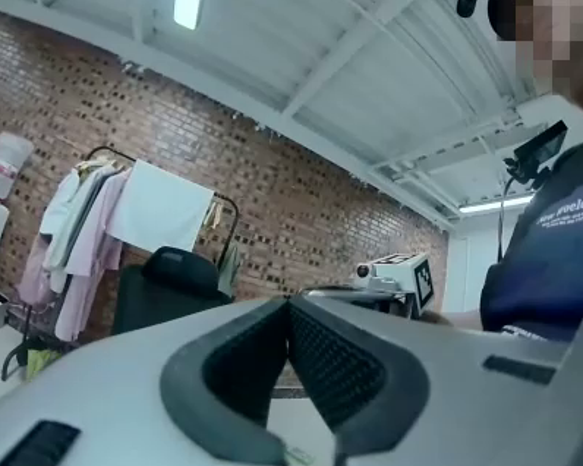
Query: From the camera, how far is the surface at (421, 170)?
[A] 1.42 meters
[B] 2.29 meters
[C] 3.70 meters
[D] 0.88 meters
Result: B
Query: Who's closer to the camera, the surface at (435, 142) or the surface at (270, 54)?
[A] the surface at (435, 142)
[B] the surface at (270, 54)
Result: B
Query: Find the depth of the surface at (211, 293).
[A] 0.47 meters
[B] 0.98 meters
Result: B
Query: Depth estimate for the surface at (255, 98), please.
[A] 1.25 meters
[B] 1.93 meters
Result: B
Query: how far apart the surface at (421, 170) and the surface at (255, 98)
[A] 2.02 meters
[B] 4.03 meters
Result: A
